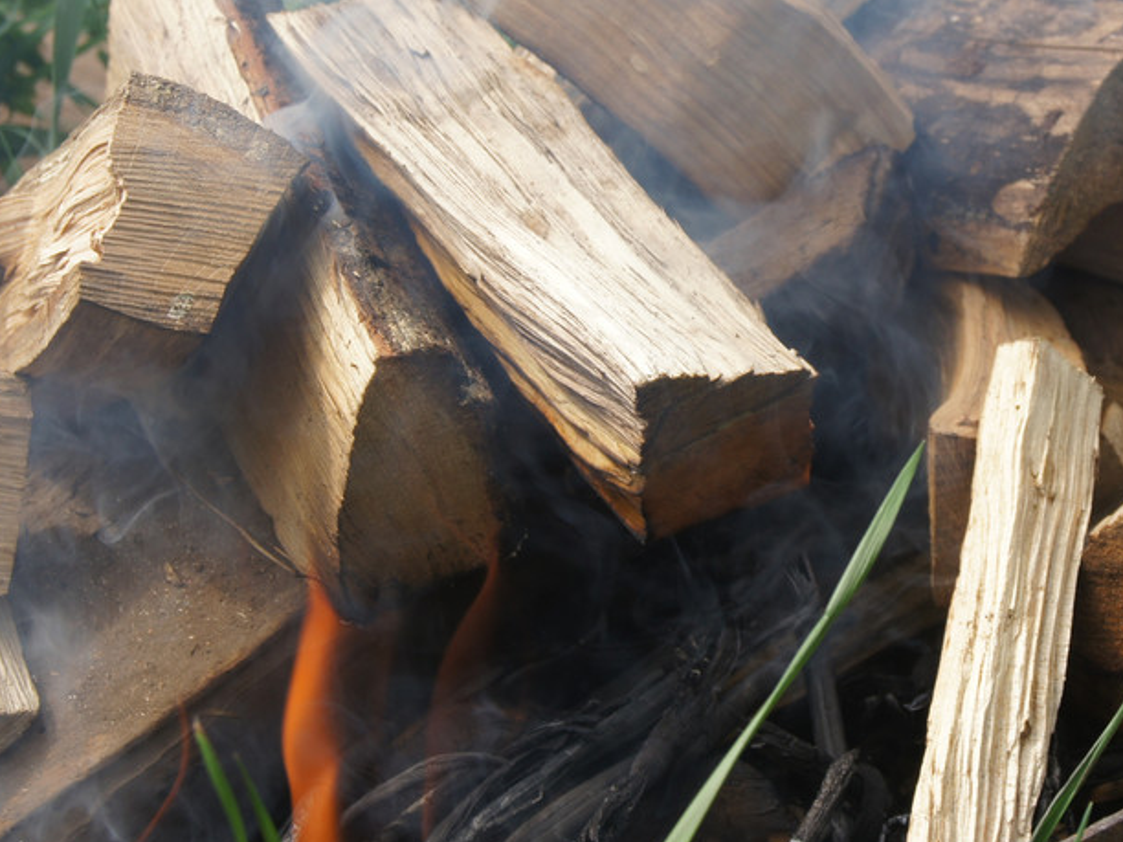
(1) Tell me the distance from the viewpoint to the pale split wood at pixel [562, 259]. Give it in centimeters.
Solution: 46.2 cm
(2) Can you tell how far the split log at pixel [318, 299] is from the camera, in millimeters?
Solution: 465 mm
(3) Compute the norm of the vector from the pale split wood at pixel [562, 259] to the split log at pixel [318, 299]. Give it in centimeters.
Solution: 7.4 cm
